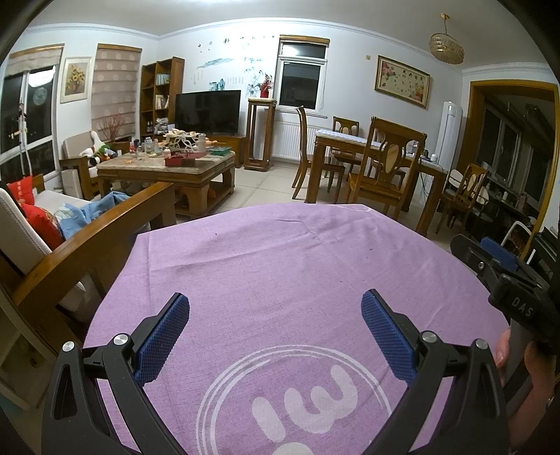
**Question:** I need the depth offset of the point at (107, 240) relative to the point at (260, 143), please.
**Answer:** Approximately -2.71 meters.

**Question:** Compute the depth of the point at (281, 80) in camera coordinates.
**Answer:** Approximately 2.95 meters.

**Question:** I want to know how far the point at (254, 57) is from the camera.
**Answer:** Approximately 2.69 meters.

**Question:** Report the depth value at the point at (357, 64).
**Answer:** Approximately 2.51 meters.

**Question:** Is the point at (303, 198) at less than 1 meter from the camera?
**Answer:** No.

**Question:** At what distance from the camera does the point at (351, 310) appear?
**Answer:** Approximately 0.22 meters.

